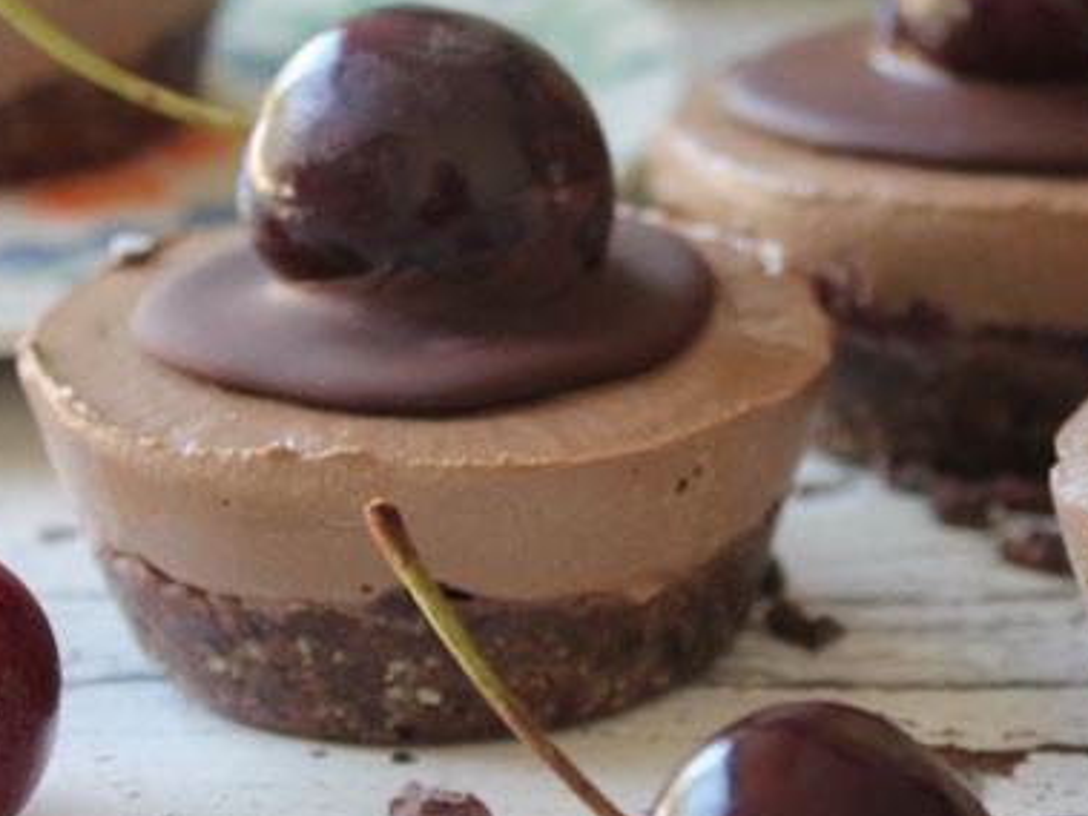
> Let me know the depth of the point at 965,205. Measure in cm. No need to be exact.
42 centimeters.
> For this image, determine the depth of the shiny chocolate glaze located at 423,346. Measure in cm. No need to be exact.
38 centimeters.
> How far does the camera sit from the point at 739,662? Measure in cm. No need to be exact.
40 centimeters.
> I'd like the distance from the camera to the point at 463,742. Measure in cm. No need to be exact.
39 centimeters.
